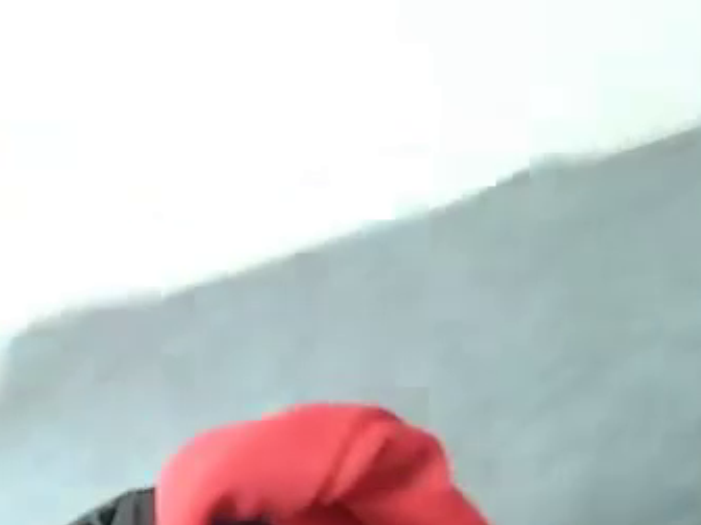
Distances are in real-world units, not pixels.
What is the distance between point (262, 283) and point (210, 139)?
0.094 metres

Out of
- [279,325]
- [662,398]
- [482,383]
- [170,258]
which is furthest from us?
[170,258]

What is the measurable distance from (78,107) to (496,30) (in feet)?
0.771

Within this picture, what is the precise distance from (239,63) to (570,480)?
0.276 meters

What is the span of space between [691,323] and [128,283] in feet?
1.185

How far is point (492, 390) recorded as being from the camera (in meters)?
0.447

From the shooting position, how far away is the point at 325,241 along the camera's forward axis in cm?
58.4

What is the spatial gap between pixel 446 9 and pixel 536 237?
122 millimetres

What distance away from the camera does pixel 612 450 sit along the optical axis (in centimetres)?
40.0

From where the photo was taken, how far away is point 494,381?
450 millimetres

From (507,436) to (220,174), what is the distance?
0.243m

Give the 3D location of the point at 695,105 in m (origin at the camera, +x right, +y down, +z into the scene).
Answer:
(0.171, -0.077, 0.513)

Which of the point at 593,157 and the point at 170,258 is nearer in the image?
the point at 593,157

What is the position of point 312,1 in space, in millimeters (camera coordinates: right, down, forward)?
(-20, -131, 495)

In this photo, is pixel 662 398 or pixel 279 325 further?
pixel 279 325

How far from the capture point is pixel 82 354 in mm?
617

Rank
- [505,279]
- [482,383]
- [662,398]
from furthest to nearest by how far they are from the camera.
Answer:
[505,279] → [482,383] → [662,398]

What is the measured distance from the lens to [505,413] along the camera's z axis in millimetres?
436

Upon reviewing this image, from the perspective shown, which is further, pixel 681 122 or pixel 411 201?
pixel 411 201

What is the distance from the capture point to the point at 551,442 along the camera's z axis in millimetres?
415

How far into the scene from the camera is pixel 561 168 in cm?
53.1

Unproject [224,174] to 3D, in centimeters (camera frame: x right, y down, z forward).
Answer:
(-7.5, -5.3, 56.9)

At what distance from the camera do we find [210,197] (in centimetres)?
58.1
